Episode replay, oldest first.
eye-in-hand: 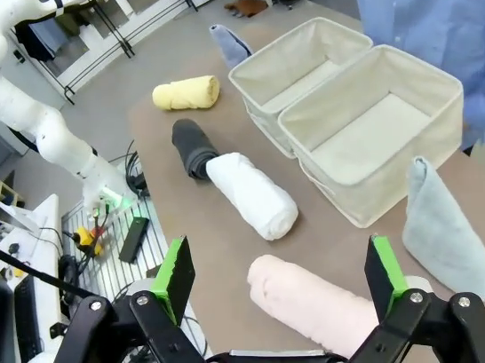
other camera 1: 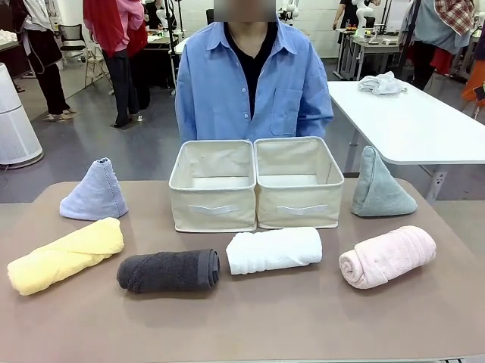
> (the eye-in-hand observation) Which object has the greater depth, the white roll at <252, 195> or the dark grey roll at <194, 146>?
The dark grey roll is further.
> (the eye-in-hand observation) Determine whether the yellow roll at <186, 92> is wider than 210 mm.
no
